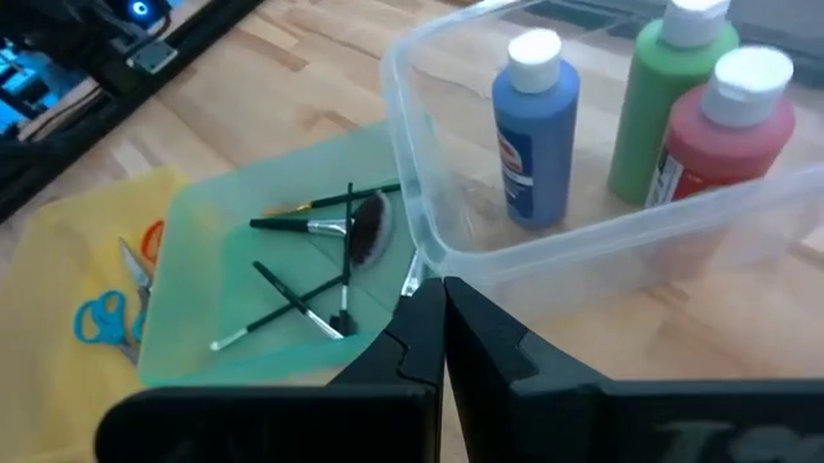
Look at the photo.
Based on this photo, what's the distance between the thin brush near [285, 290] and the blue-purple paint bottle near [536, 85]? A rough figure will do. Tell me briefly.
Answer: Around 267 millimeters.
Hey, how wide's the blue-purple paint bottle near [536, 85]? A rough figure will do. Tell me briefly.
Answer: Approximately 45 millimeters.
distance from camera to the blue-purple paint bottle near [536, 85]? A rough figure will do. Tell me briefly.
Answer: Approximately 232 millimeters.
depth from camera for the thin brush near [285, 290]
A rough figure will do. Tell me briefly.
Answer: Around 374 millimeters.
